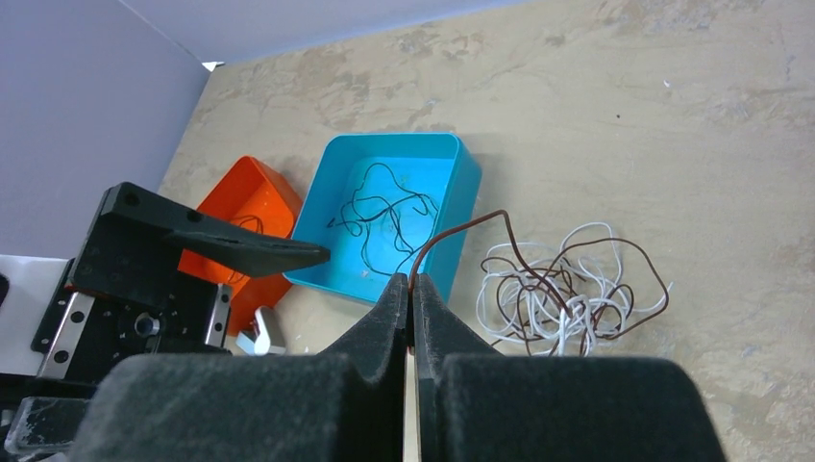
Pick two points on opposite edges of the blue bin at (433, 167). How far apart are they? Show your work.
True span ≈ 19.3 cm
Edge pixels: (362, 301), (405, 133)
Span in the image = √((405 − 362)² + (301 − 133)²) = 173 px
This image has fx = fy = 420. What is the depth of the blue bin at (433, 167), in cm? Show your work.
Distance from the camera = focal length × true span ÷ span in the image = 420 × 19.3 ÷ 173 = 46.9 cm
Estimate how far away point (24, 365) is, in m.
0.198
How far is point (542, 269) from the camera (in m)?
0.387
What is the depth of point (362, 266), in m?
0.487
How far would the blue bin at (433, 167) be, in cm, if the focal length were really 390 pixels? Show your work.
Distance from the camera = focal length × true span ÷ span in the image = 390 × 19.3 ÷ 173 = 43.5 cm
